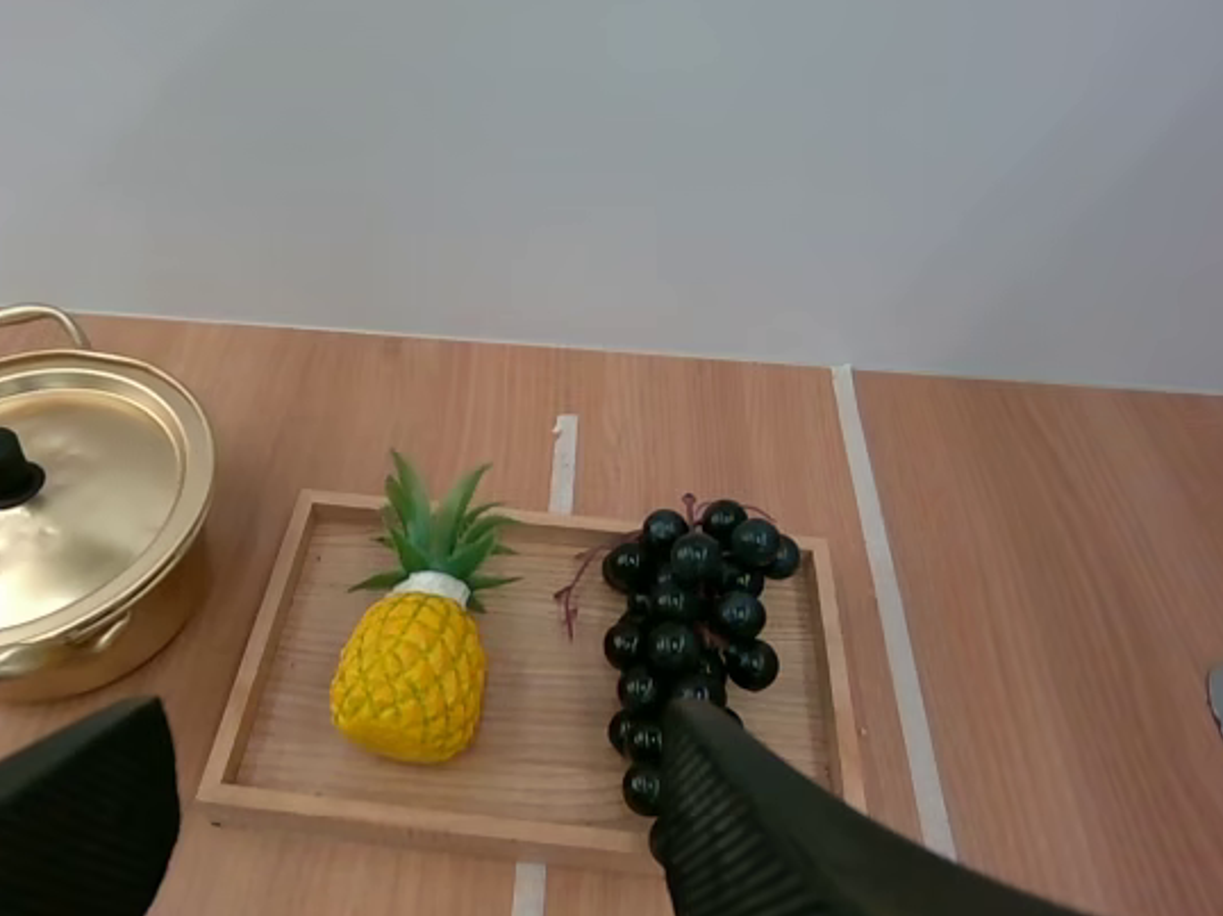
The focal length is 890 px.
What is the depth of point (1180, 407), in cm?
52.0
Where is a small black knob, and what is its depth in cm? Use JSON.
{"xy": [7, 478], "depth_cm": 36.3}
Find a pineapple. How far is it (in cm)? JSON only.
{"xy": [408, 687], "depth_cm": 33.3}
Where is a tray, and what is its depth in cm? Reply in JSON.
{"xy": [535, 794], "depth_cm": 36.4}
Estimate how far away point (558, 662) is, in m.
0.403
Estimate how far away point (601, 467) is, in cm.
48.8
